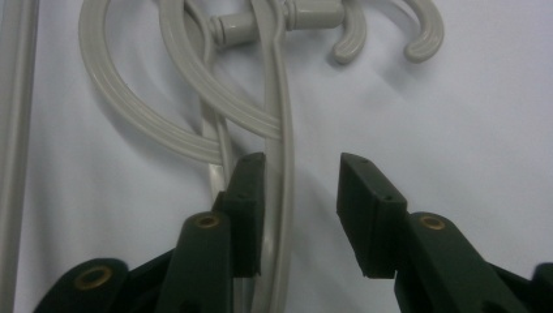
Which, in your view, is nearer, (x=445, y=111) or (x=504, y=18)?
(x=445, y=111)

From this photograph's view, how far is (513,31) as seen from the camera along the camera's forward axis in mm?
160

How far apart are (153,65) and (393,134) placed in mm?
118

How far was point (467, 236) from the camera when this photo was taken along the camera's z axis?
0.391 feet

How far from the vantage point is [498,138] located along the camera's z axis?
5.35 inches

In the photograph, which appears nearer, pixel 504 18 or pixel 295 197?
pixel 295 197

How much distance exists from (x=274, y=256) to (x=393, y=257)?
32 millimetres

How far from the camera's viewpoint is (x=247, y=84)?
0.135 meters

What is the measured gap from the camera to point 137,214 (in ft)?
0.367

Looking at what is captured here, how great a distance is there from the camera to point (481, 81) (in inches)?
5.78

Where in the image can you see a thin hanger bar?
(284, 196)

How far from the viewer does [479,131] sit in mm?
137

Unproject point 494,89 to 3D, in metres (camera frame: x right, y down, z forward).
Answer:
(0.113, -0.035, 0.146)

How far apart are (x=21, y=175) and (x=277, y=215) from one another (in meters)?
0.107

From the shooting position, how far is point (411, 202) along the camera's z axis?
0.122 meters

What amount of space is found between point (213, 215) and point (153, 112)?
64mm

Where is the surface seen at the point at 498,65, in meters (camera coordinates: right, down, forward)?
(0.120, -0.049, 0.151)

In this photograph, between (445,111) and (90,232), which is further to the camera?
(445,111)
